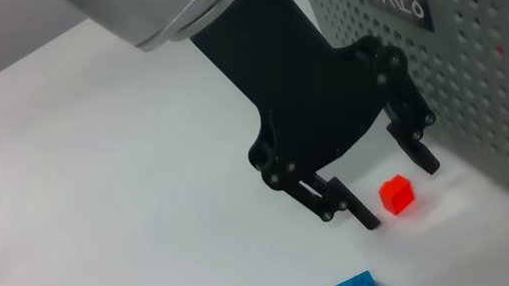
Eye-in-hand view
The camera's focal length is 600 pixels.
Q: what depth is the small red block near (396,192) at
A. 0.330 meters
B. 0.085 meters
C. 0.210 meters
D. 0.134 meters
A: A
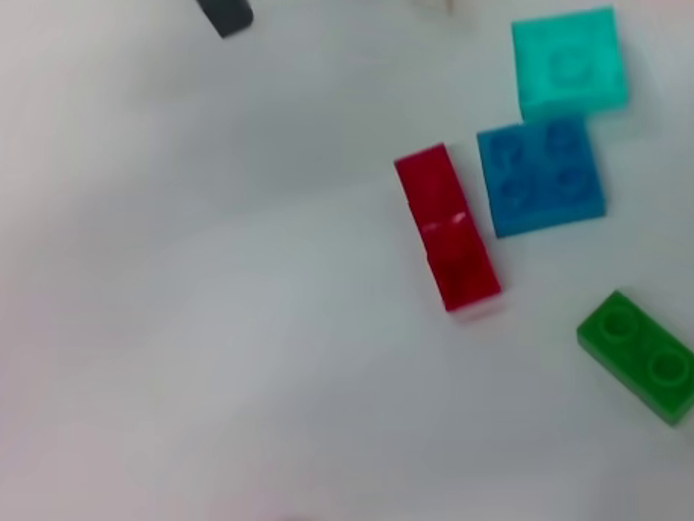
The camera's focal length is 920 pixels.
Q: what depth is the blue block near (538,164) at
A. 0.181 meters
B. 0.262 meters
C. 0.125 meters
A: B
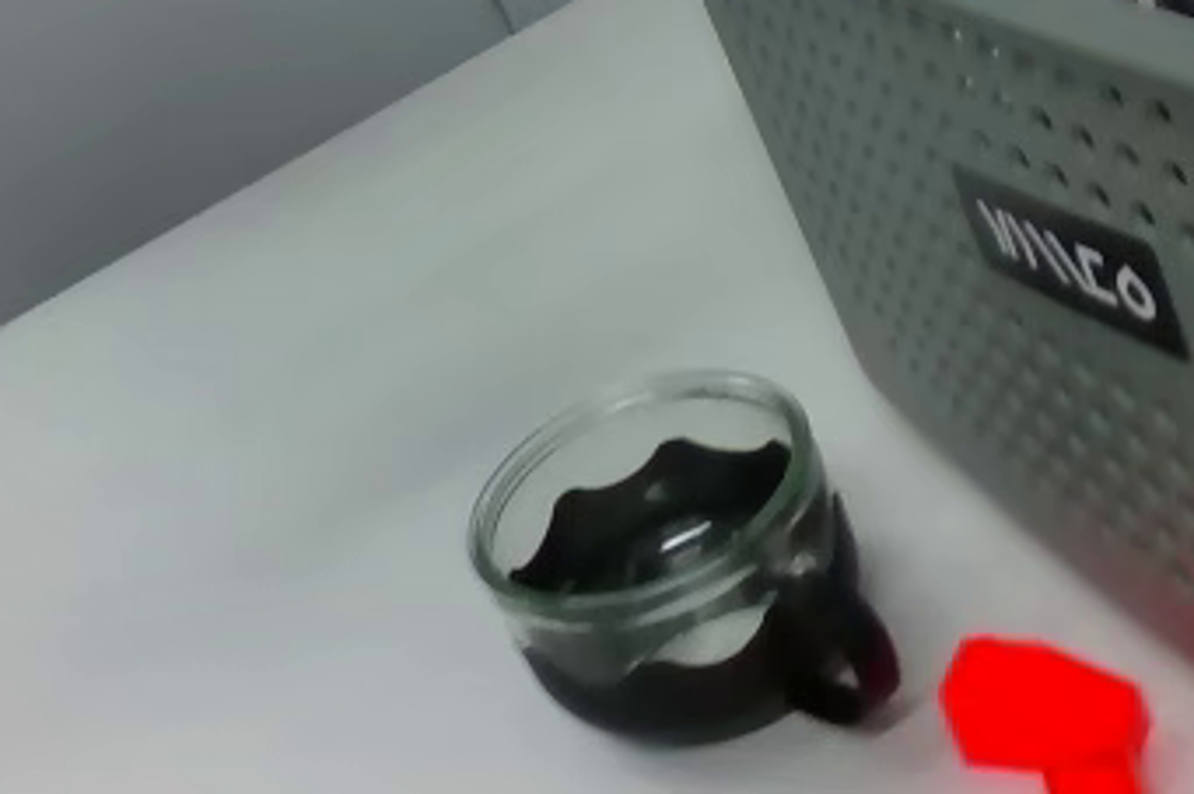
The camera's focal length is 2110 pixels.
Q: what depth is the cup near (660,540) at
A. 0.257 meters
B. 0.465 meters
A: B
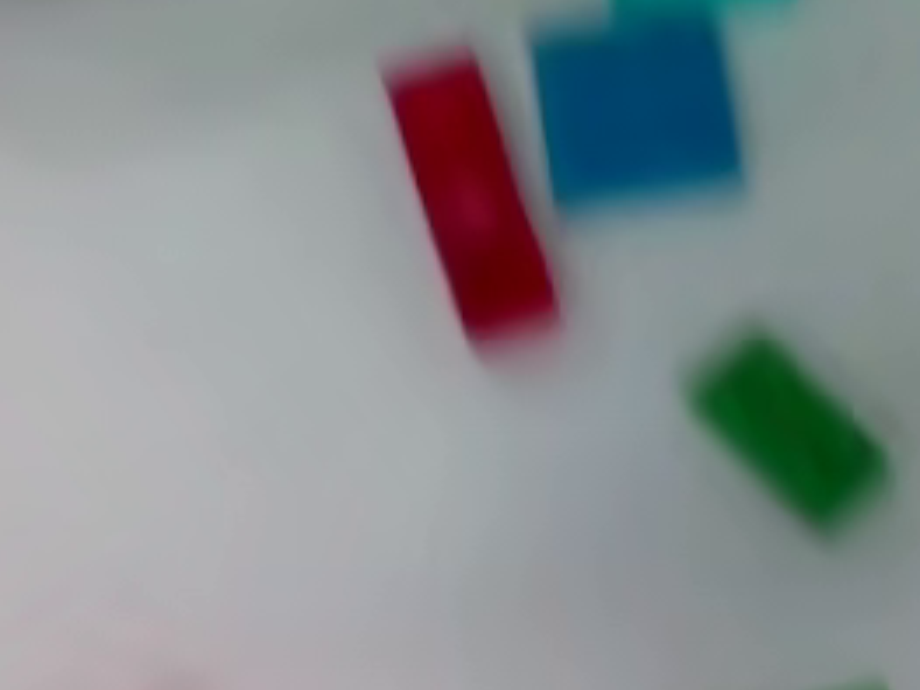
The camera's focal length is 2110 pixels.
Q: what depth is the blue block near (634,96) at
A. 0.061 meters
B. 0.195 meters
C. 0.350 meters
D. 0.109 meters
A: C
